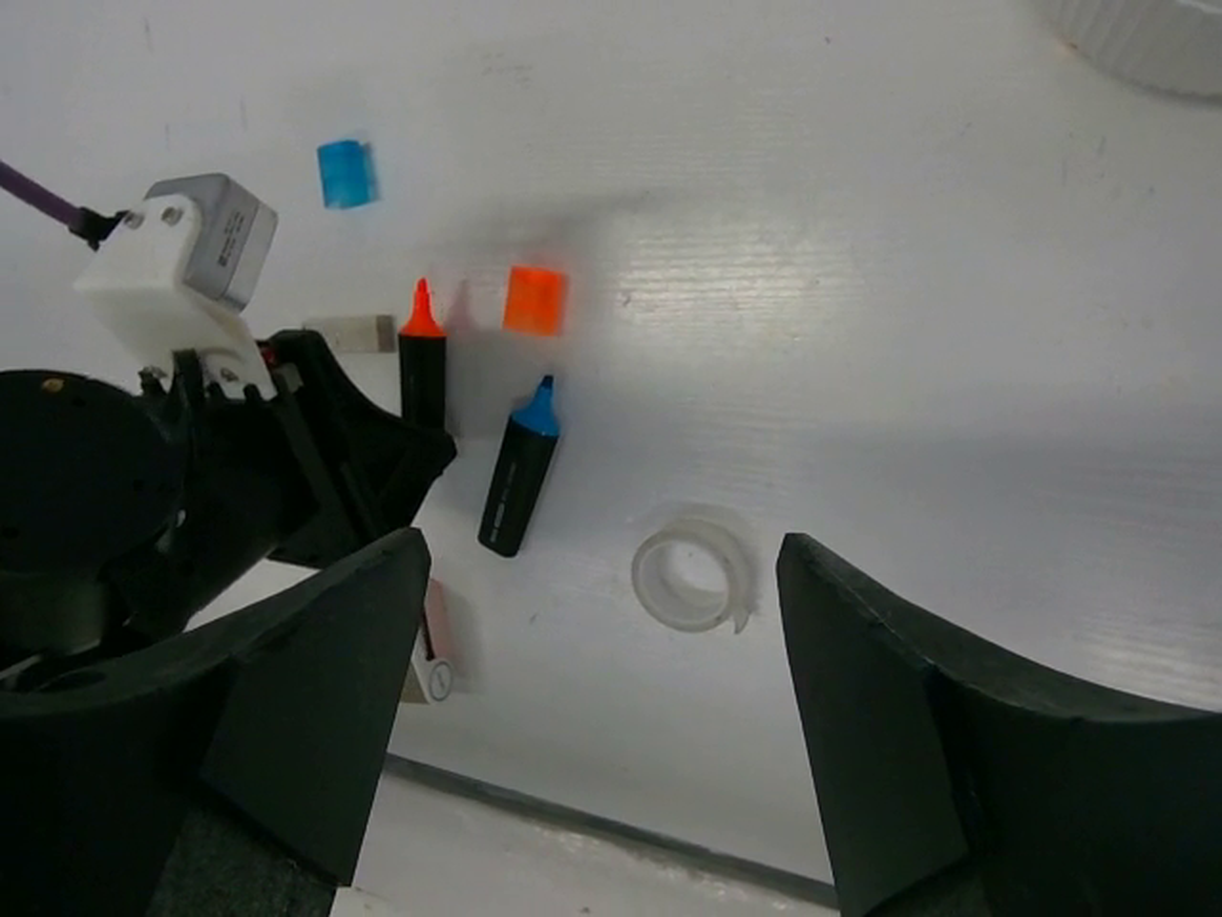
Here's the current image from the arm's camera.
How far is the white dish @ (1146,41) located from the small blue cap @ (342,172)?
13.7 in.
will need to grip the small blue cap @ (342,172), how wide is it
1.2 in.
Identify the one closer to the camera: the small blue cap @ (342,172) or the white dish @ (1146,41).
The white dish.
